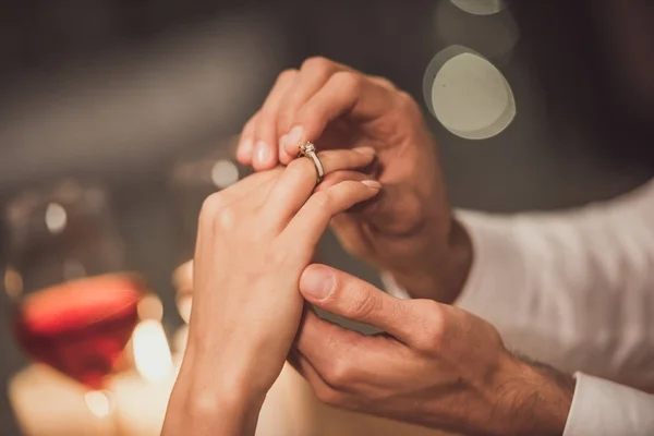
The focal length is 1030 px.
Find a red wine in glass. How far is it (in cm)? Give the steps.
Pixel: (81, 325)
Edges: (23, 348), (142, 294)
Apparent size = √((142 - 23)² + (348 - 294)²) = 131 px
True size ≈ 8.0 cm
Depth = focal length · true size / apparent size = 1030 · 8.0 / 131 = 62.9 cm
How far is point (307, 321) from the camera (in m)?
0.527
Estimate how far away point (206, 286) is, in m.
0.543
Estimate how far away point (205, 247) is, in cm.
55.1
